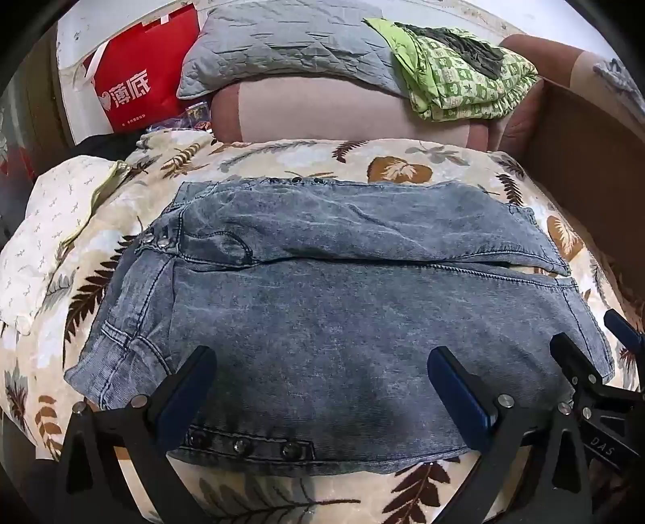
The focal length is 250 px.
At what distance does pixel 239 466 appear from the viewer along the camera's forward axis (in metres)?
0.12

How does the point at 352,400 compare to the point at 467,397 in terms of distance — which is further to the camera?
the point at 352,400

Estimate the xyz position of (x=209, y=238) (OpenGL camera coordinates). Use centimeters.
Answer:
(-11.6, 4.0, -23.7)

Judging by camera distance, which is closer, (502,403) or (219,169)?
(502,403)

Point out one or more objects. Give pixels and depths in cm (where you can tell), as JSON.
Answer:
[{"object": "red bag", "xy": [141, 81]}, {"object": "white cloth", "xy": [48, 226]}, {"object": "leaf-print blanket", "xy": [282, 157], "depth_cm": 43.1}, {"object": "green patterned quilt", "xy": [464, 81]}, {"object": "grey quilted pillow", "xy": [282, 44]}]

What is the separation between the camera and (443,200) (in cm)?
30.3

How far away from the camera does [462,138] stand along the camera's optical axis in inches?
20.81

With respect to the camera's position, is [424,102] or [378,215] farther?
[424,102]

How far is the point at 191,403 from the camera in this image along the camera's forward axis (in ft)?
0.24

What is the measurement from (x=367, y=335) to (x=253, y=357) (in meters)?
0.09

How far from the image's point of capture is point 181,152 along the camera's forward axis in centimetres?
43.3

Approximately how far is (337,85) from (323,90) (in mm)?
37

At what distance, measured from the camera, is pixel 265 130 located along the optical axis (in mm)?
535

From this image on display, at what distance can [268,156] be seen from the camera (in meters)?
0.44

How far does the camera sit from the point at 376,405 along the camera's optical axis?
155 mm

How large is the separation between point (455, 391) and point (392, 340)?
0.386ft

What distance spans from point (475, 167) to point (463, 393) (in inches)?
22.37

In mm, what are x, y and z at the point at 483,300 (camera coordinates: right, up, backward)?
(172, -25, -222)
